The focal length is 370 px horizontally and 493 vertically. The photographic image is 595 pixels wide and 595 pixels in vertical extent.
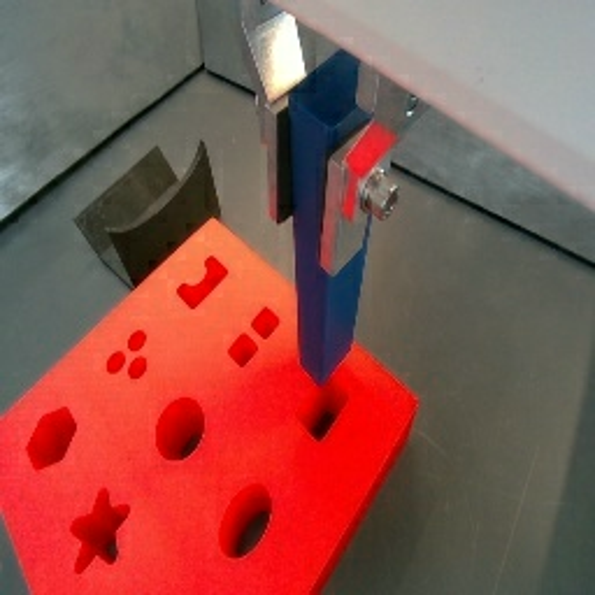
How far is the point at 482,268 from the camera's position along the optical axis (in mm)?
361

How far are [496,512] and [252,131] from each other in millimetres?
434

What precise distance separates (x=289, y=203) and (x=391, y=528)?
20.1 centimetres

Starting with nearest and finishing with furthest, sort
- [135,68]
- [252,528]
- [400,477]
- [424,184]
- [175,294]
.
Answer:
[252,528] < [400,477] < [175,294] < [424,184] < [135,68]

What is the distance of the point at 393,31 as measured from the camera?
2.82 inches

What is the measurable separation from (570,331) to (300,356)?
25.6 cm

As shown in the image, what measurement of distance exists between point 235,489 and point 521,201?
13.91 inches

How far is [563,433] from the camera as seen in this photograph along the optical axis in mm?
279

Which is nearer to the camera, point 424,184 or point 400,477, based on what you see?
point 400,477

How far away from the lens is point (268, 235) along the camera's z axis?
41.0 cm

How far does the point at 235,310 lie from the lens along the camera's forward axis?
0.301 meters

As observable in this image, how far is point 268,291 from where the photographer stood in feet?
1.009

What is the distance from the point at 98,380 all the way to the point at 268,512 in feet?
0.496

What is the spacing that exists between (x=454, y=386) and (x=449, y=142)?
219mm

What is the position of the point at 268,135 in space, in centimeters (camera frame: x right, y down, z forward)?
(-0.8, -4.5, 13.4)

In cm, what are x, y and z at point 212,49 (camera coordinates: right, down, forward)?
(-12.7, -30.6, 59.0)

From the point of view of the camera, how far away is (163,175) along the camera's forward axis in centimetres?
45.3

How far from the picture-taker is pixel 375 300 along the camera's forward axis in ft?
1.164

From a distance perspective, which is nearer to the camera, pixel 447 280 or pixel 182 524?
pixel 182 524

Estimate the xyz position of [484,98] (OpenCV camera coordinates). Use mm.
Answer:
(34, -26, 63)

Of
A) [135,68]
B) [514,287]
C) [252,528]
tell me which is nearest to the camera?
[252,528]

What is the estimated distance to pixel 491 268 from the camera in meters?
0.360

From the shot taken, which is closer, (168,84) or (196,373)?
(196,373)
